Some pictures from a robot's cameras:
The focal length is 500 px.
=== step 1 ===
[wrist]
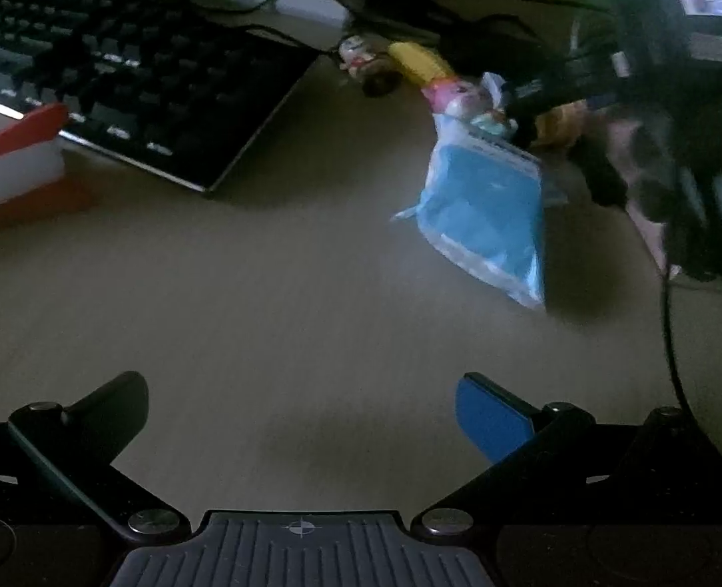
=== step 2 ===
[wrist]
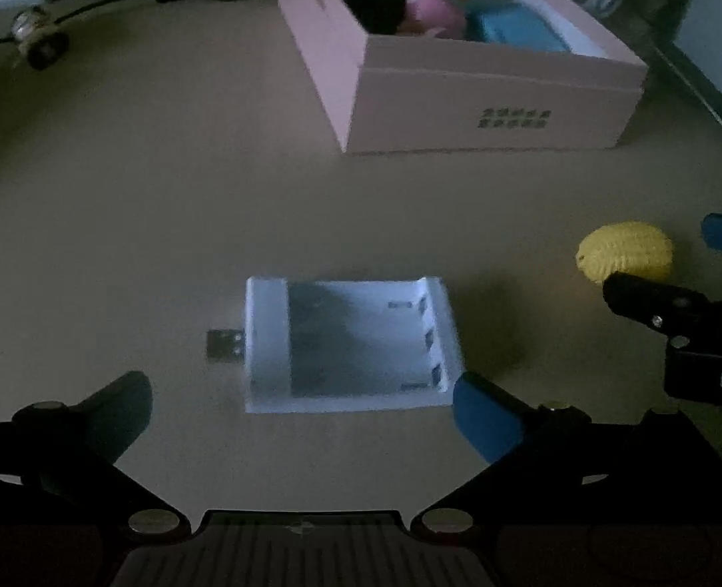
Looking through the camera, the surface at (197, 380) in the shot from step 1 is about 17.6 centimetres away.
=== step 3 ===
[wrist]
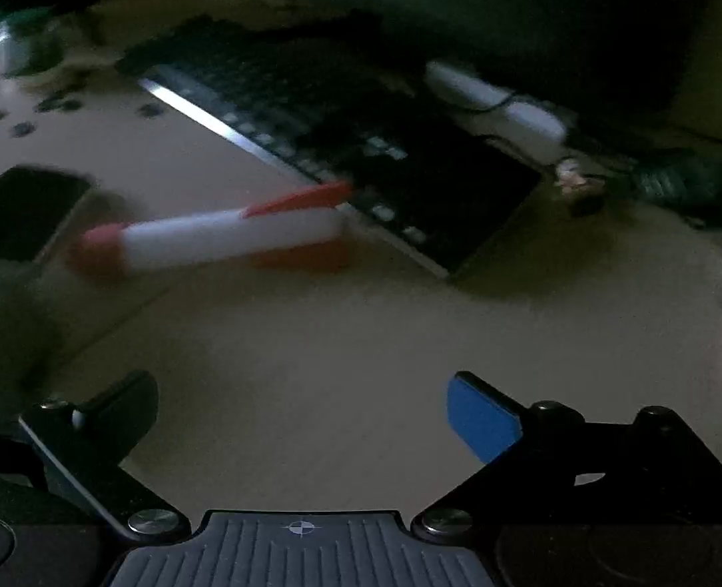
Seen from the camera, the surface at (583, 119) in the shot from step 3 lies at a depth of 49.2 centimetres.
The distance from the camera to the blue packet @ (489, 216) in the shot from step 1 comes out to 22.0 centimetres.
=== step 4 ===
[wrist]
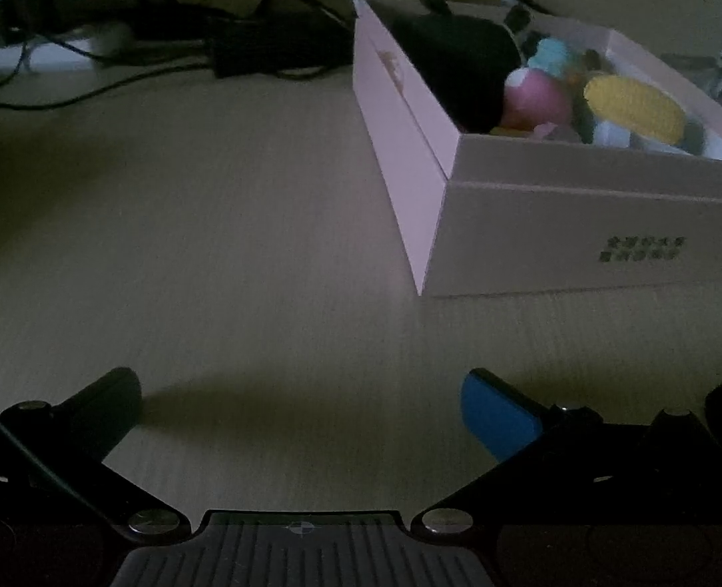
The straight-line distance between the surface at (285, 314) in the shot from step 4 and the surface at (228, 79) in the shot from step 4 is 21.9 centimetres.
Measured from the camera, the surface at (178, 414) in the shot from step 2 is 15.9 centimetres away.
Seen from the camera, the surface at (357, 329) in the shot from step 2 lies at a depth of 17.8 centimetres.
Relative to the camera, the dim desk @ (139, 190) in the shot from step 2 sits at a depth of 21.1 centimetres.
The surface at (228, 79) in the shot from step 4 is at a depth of 31.5 centimetres.
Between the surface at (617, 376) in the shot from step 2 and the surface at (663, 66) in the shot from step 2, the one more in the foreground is the surface at (617, 376) in the shot from step 2.
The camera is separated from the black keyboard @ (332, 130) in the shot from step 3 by 35.5 centimetres.
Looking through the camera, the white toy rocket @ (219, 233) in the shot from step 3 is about 27.6 centimetres away.
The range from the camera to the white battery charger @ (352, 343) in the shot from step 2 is 17.5 centimetres.
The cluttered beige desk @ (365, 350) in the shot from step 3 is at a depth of 26.8 centimetres.
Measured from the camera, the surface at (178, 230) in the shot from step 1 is 21.9 centimetres away.
